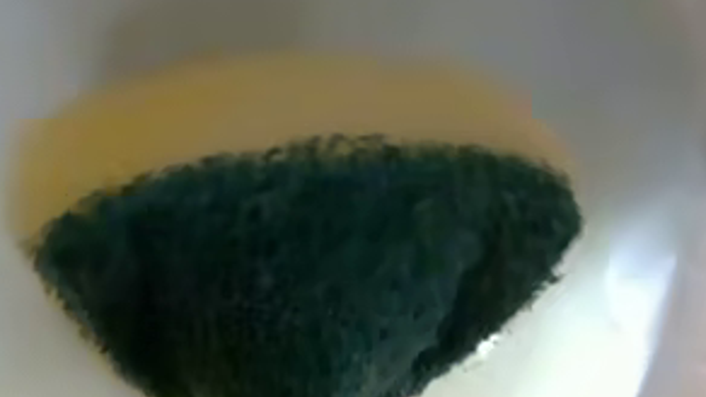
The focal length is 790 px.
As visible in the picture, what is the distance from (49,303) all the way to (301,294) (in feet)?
0.13

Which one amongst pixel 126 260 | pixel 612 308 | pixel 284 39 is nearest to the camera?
pixel 126 260

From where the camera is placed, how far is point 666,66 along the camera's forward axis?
0.485ft

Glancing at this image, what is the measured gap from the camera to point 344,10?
116 mm

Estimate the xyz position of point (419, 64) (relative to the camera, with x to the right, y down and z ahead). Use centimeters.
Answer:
(1.0, -2.1, 12.4)

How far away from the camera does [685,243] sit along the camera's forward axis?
15.9cm

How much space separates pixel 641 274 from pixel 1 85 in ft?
0.39

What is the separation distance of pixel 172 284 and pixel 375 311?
23 millimetres

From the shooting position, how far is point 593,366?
0.508 feet

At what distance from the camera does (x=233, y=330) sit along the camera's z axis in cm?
8.6

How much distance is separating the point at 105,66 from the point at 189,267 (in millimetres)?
32

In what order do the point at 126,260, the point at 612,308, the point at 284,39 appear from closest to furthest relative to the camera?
1. the point at 126,260
2. the point at 284,39
3. the point at 612,308

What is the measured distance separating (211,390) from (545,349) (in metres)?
0.08

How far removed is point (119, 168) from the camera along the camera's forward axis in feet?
0.35

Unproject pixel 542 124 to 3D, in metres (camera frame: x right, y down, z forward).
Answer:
(0.032, -0.013, 0.137)

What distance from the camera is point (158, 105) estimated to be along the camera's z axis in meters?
0.11

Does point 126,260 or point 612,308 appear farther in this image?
point 612,308

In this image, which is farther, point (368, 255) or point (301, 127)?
point (301, 127)

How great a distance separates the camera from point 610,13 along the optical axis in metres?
0.14

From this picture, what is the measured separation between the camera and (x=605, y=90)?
0.467 feet

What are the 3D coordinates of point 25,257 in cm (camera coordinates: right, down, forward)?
(-4.4, 0.8, 10.2)
